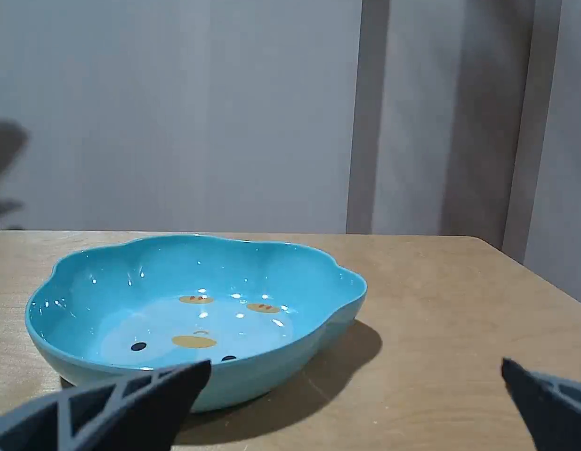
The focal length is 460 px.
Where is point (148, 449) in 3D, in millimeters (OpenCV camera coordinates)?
(-28, 43, 87)

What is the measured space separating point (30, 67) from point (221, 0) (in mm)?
727

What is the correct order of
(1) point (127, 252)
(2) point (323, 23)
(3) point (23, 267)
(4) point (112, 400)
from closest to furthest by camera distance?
(4) point (112, 400) → (1) point (127, 252) → (3) point (23, 267) → (2) point (323, 23)

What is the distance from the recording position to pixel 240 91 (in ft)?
5.023

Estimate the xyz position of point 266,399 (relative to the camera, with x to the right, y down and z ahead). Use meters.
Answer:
(-0.016, 0.108, 0.283)

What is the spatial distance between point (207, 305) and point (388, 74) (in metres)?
1.570

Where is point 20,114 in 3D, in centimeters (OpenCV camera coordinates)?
(-97.1, -39.6, 164.6)

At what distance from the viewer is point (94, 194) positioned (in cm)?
174.5

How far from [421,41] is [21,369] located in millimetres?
1790

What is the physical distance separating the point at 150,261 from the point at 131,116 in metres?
1.416

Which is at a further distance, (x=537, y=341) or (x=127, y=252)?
(x=127, y=252)

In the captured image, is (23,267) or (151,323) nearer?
(151,323)

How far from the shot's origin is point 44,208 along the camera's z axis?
173.7 centimetres

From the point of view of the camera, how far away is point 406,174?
1.869 m

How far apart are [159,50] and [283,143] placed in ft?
1.824

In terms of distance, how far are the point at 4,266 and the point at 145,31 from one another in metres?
1.365

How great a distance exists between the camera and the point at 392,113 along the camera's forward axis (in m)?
1.798

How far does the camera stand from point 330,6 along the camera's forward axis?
1.491 meters

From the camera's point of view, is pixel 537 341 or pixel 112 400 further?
pixel 537 341

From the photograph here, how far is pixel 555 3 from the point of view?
63.03 inches

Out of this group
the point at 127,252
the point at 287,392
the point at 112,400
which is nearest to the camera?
the point at 112,400

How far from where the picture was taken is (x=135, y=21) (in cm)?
161.4

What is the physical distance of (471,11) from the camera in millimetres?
1728
